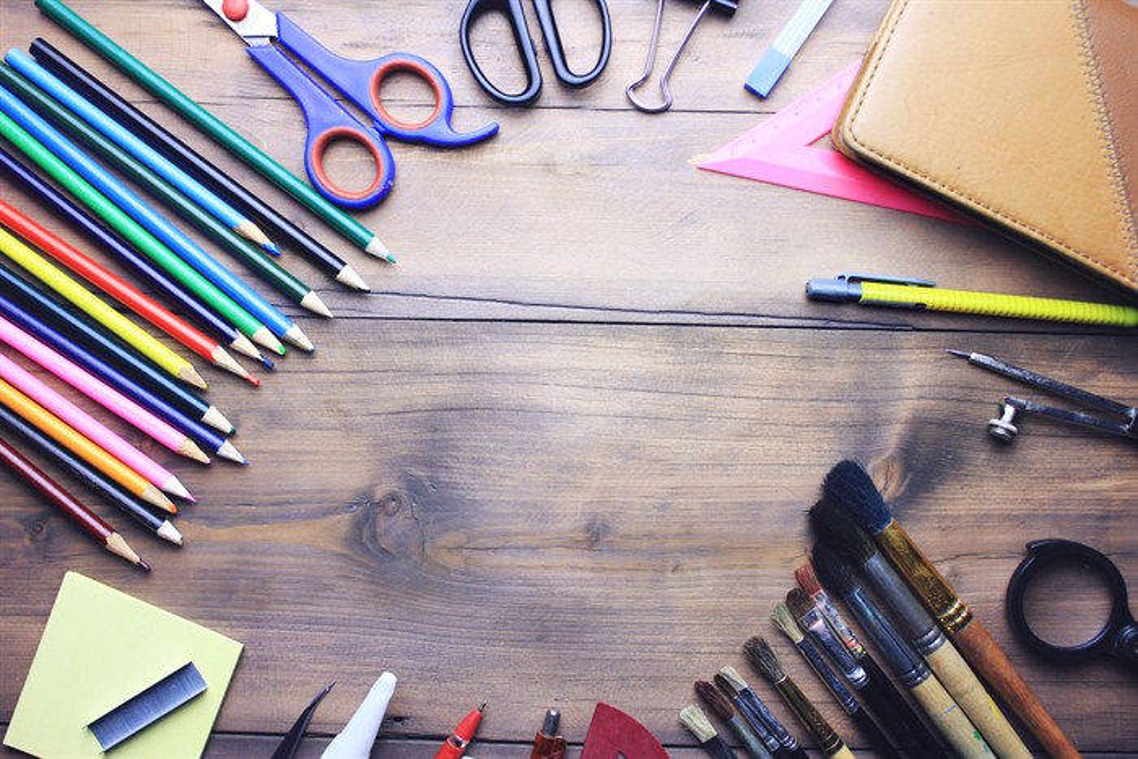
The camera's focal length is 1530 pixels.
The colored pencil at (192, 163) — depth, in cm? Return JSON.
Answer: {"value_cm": 63.7}
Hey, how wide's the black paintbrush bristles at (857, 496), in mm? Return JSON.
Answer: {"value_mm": 16}
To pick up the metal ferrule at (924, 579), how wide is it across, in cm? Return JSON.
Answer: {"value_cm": 1.2}
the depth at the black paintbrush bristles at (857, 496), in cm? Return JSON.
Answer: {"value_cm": 63.0}
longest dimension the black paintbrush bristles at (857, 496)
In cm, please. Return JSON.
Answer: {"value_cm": 3.2}
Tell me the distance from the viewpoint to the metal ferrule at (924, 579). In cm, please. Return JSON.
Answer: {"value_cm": 63.1}
